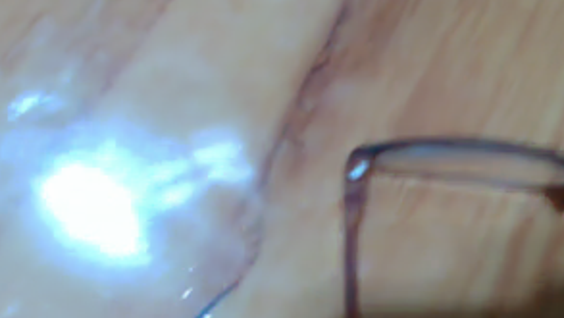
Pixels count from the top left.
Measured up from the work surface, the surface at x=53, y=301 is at 0 inches.
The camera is 9 inches above the work surface.
